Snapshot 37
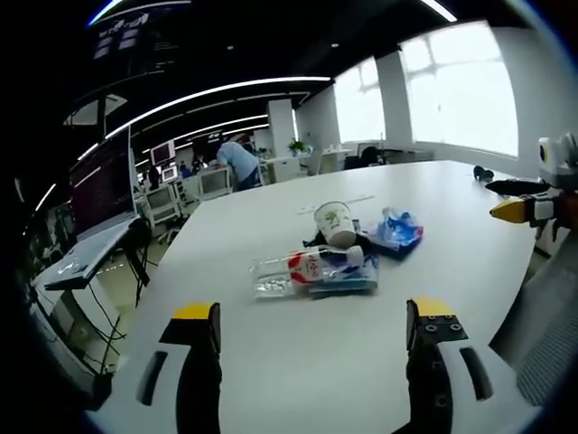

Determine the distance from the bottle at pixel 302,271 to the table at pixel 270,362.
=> 0.14 meters.
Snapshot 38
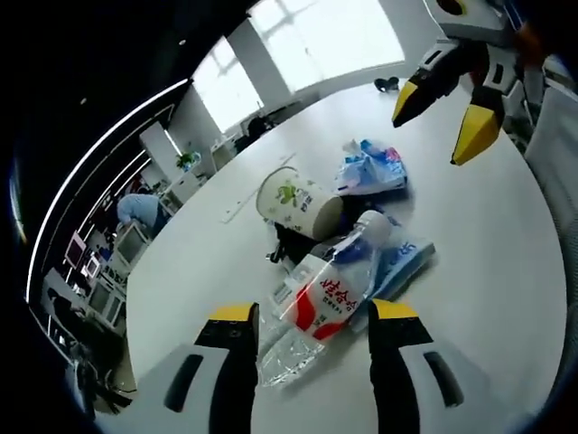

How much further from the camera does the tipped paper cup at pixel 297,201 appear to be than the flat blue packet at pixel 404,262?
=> 0.05 meters.
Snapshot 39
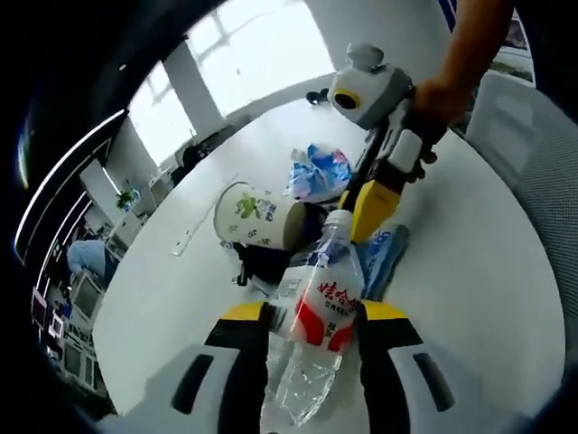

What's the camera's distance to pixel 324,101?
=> 0.94 meters.
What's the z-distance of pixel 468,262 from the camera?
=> 0.13 meters.
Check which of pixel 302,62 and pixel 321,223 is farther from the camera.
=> Pixel 302,62.
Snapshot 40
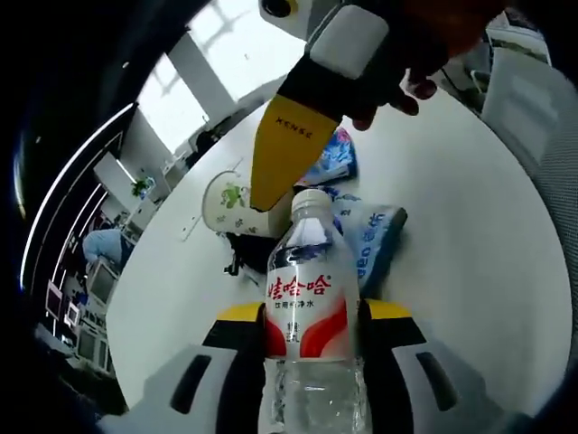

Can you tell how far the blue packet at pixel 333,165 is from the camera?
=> 0.23 meters.
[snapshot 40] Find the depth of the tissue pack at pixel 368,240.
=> 0.15 meters.
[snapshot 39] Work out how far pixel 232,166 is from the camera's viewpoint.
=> 0.58 meters.
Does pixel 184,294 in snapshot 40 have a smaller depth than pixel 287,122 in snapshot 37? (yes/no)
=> Yes.
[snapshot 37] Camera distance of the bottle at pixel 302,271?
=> 0.27 meters.
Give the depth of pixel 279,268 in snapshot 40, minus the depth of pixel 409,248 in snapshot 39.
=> -0.07 meters.
